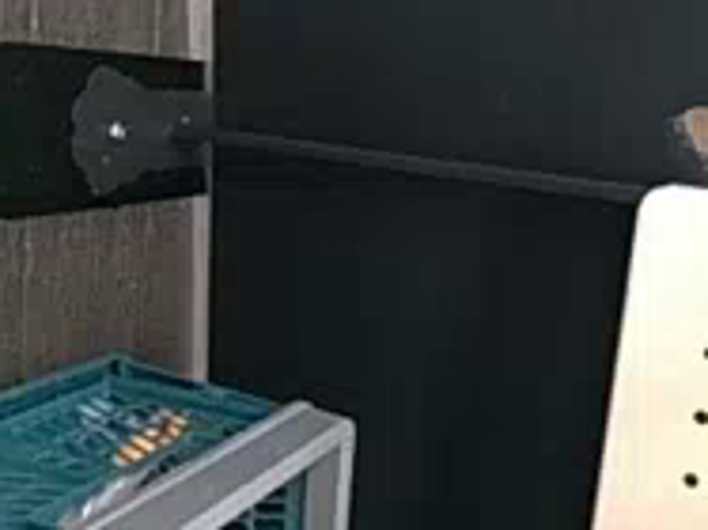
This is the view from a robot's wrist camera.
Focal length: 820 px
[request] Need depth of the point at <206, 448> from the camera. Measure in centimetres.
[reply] 38.5 centimetres
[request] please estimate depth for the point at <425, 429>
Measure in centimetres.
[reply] 48.6 centimetres
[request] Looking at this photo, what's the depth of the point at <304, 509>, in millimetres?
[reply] 431 millimetres
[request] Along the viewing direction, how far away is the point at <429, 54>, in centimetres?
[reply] 43.2 centimetres
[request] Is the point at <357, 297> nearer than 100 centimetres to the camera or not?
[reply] yes
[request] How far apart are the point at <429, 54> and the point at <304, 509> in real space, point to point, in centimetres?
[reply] 24.6 centimetres
